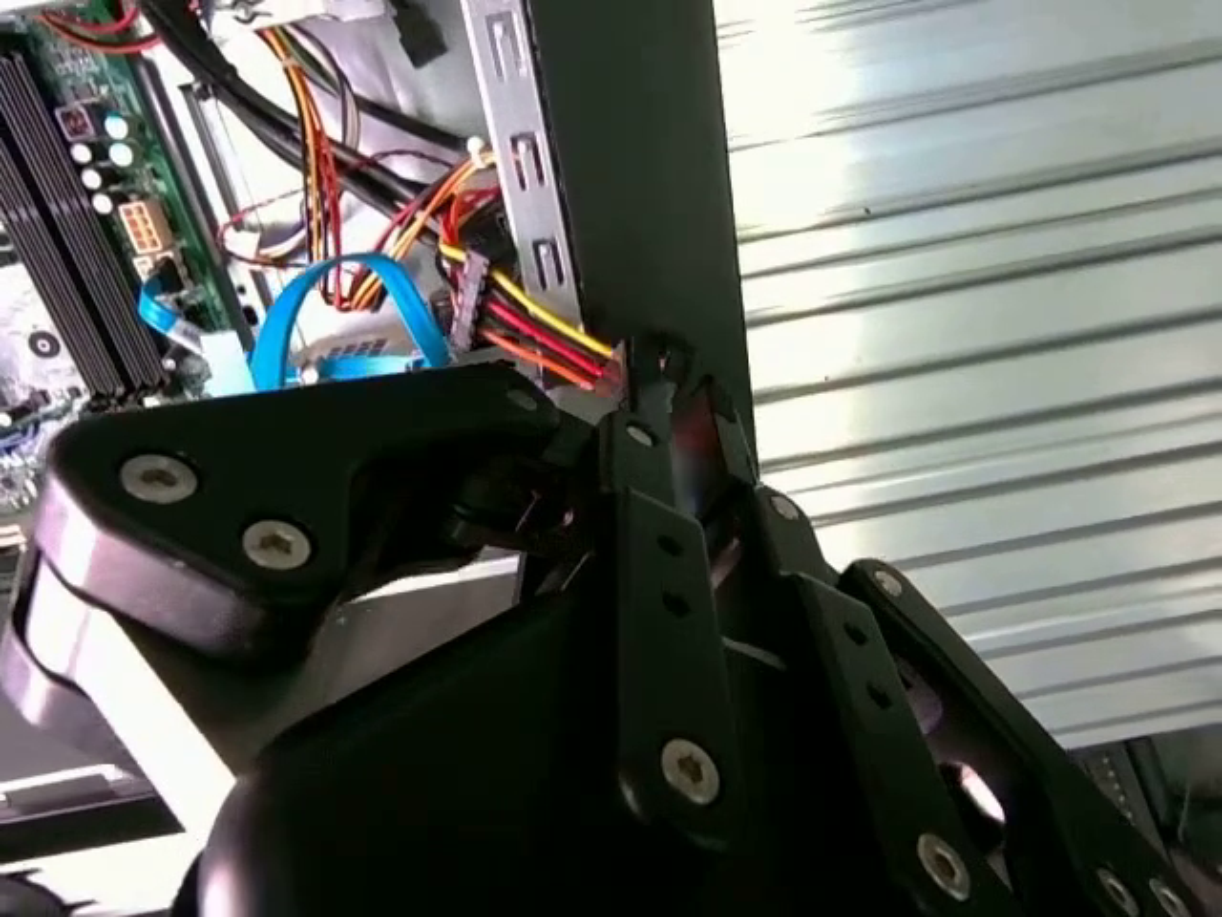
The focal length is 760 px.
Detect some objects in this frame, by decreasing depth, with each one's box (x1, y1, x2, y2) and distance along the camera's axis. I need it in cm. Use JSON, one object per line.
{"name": "black cable", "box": [286, 32, 466, 151], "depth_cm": 30.2}
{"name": "green circuit board", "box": [27, 21, 233, 331], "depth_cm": 27.5}
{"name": "blue ribbon cable", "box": [137, 279, 202, 353], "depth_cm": 26.9}
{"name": "black cable", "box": [139, 0, 424, 216], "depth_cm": 22.8}
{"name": "blue ribbon cable", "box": [250, 252, 449, 392], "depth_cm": 15.7}

